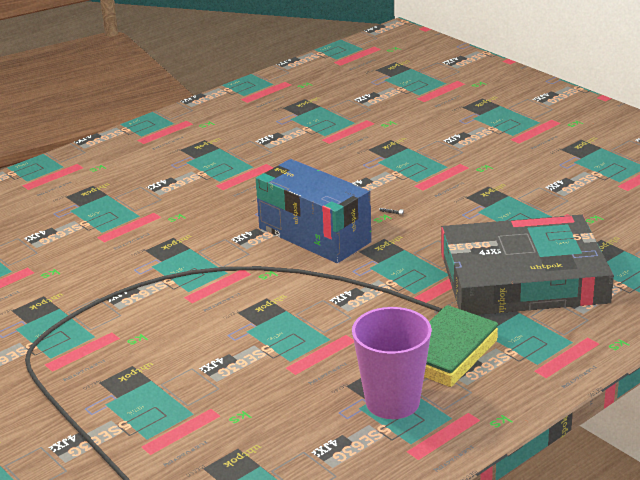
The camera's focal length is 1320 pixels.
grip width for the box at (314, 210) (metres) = 0.1
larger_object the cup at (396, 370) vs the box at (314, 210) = box
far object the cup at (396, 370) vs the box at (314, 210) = box
